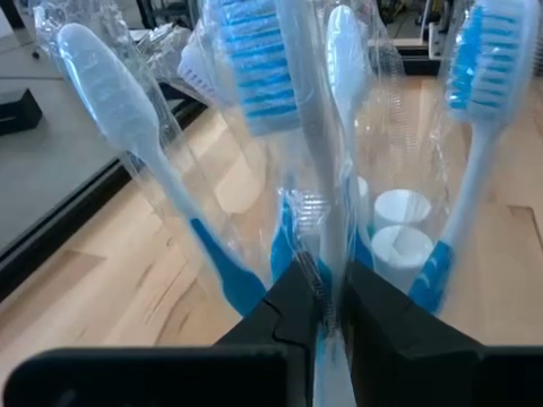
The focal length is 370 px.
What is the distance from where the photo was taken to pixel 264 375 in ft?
0.117

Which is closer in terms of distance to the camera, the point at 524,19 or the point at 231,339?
the point at 231,339

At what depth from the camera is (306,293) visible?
7.9 centimetres

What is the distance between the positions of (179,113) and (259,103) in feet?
1.340

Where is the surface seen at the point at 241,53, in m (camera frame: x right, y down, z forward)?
(-0.007, -0.036, 0.090)

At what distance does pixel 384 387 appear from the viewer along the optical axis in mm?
64

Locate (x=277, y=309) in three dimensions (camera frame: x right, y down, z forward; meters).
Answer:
(0.001, 0.021, 0.072)

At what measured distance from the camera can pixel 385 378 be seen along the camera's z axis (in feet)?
0.207

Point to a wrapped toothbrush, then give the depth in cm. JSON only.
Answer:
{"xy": [312, 170], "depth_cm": 9.5}

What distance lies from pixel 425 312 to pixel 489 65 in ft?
0.235

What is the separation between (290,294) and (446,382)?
0.131ft

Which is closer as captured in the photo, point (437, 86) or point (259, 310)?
point (259, 310)

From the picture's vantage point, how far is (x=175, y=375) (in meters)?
0.036

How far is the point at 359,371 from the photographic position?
3.12 inches

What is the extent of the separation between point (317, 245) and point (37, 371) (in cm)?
7.0

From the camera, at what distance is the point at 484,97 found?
0.099 m

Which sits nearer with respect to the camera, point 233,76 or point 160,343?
point 233,76

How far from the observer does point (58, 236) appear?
1.052ft
